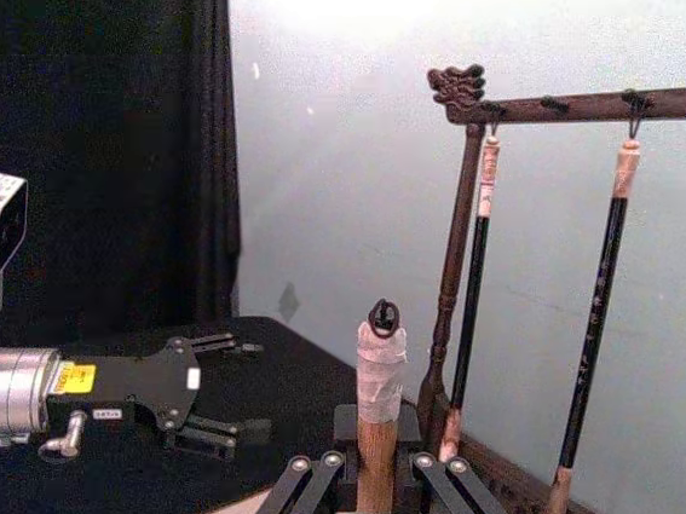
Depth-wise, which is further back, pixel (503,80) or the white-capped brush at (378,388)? pixel (503,80)
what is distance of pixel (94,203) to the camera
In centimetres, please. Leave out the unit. 84.9
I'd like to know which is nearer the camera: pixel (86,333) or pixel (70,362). pixel (70,362)
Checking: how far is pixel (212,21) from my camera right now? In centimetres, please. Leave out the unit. 90.6
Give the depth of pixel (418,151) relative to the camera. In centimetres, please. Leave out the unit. 57.1
